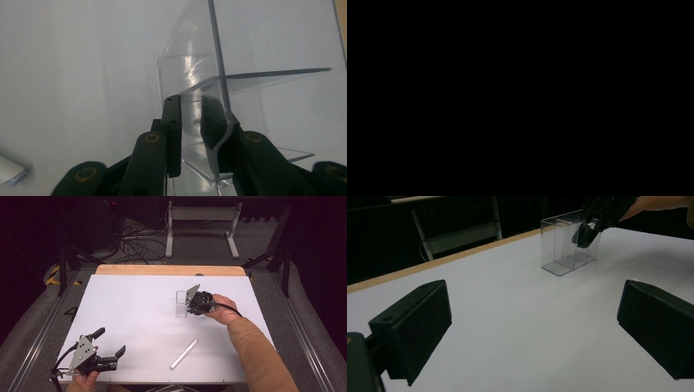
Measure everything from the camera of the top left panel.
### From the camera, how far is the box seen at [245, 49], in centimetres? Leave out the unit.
19.2

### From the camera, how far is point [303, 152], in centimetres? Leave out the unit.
19.6

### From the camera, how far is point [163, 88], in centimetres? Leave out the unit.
16.1

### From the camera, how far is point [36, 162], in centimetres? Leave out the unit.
12.7

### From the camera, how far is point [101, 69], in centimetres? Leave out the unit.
14.7

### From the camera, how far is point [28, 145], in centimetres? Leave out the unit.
12.7

